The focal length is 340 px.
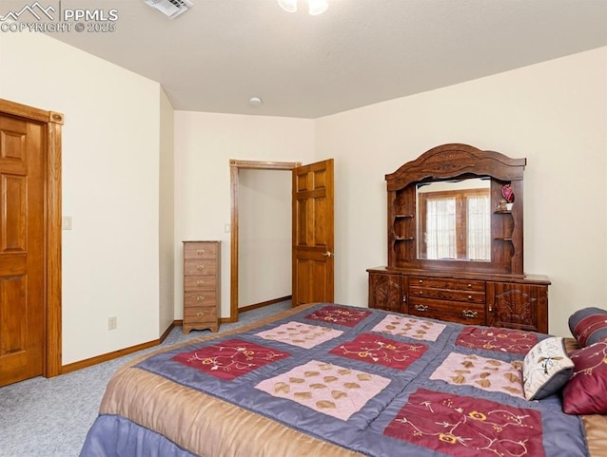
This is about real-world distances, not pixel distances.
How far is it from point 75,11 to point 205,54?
0.92 meters

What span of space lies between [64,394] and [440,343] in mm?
2559

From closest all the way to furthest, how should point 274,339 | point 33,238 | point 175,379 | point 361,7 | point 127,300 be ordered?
point 175,379
point 274,339
point 361,7
point 33,238
point 127,300

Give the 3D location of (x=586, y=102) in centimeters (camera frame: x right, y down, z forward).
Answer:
(241, -108, 290)

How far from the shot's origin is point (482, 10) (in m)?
2.33

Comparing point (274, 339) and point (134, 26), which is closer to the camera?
point (274, 339)

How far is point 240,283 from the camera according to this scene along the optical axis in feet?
16.5

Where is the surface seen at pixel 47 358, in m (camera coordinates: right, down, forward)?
(-2.04, 1.04, 2.71)

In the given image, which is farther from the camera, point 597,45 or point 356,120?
point 356,120

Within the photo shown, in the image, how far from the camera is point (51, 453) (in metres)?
1.78

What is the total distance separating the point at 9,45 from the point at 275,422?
3135 millimetres

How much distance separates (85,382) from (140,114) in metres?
2.42

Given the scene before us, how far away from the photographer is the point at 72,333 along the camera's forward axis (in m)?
2.84

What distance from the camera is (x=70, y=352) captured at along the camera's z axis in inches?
111

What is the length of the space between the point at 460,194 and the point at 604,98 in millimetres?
1335

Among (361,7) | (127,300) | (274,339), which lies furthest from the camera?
(127,300)

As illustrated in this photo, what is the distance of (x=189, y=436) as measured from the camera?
106 cm

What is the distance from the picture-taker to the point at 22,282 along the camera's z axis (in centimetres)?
265

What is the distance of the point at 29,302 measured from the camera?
2690 mm

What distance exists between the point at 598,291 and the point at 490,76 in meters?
2.16

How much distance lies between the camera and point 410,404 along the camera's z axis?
1.09 meters

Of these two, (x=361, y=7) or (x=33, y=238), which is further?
(x=33, y=238)

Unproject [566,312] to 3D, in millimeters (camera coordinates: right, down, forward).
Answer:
(2304, 733, 2986)
